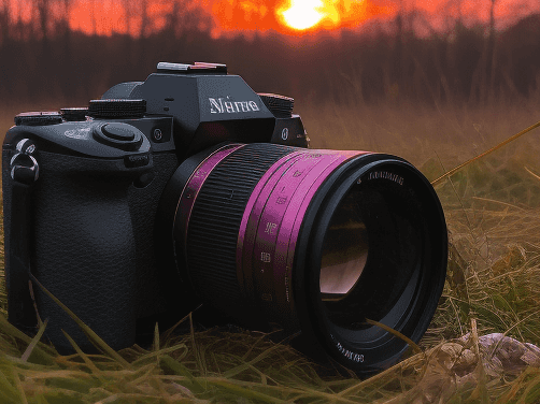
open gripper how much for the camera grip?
4.0 cm
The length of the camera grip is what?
6.9 cm
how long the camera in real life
18.1 cm
